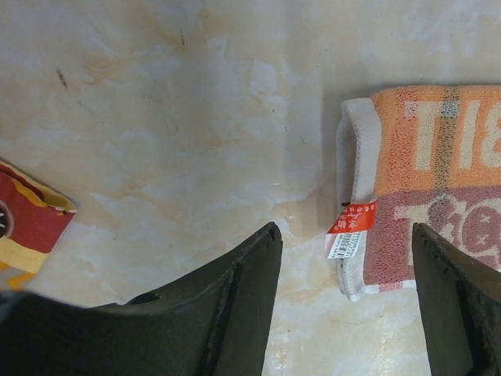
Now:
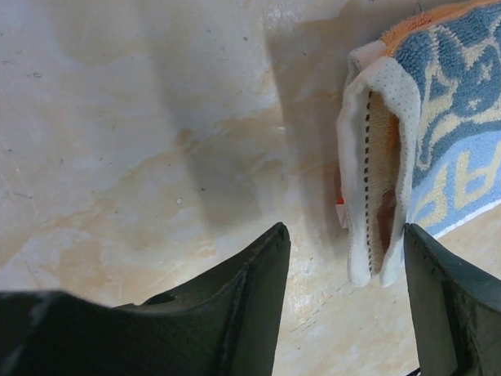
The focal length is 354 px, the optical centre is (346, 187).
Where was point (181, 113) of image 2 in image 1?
[441, 153]
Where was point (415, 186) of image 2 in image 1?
moved
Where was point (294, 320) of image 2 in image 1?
hidden
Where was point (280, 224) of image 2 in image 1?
on the gripper
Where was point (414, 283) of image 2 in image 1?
on the gripper
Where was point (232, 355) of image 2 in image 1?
on the gripper
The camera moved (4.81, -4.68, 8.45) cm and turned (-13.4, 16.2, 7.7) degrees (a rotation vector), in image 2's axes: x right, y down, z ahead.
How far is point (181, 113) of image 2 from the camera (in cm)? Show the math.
Match in image 1: (441, 153)
Lens distortion: small
With the camera's turn undone = (441, 153) rotated by (13.4, -16.2, -7.7) degrees = (330, 62)
Parallax in x = 330 − 181 = 149 px
Pixels from centre = 330 − 346 = -16 px
Depth = (focal length × move right − pixels from centre × move ahead) ÷ parallax = (354 × 4.81 − (-16) × 8.45) ÷ 149 = (1702.74 − (-135.2)) ÷ 149 = 1837.94 ÷ 149 = 12.3 cm
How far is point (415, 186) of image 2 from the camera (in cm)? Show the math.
Match in image 1: it moved, so can't triangulate
Estimated depth ≈ 16.8 cm
